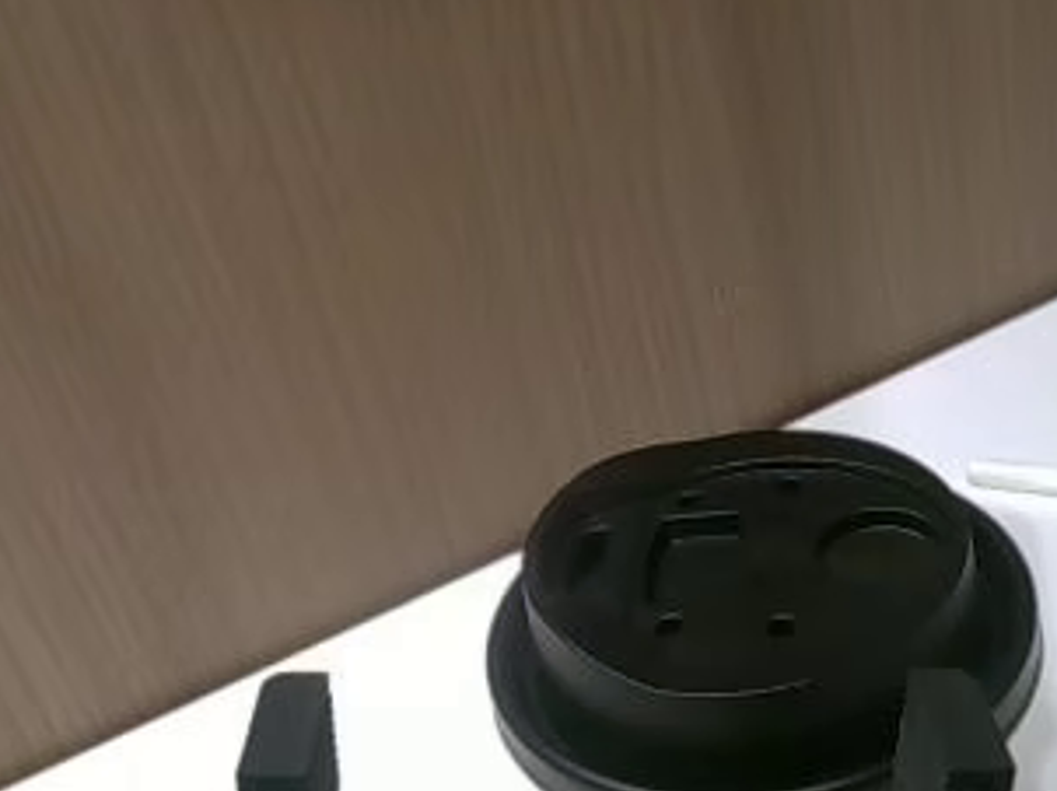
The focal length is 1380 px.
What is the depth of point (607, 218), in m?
0.398
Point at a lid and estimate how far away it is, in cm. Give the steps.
Position in the image: (722, 610)
Endpoints: (490, 661), (1029, 601)
Size in pixels = sqrt((1029 - 490)^2 + (661 - 601)^2) = 542 px
True size ≈ 7.8 cm
Depth = focal length * true size / size in pixels = 1380 * 7.8 / 542 = 19.9 cm
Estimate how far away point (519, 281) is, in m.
0.394
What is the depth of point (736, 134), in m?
0.407
